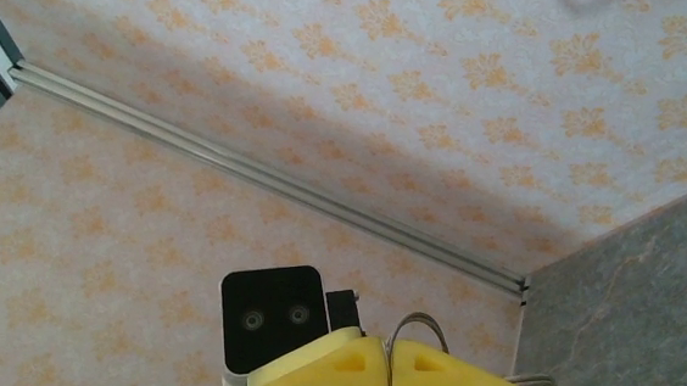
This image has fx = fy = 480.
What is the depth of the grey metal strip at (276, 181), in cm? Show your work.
True size ≈ 95.2 cm
Opposite edges: (13, 68), (520, 287)
Apparent size = √((520 - 13)² + (287 - 68)²) = 552 px
Depth = focal length × true size / apparent size = 480 × 95.2 / 552 = 82.8 cm
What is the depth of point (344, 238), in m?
0.85
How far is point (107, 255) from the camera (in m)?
0.73
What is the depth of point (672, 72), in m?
0.43
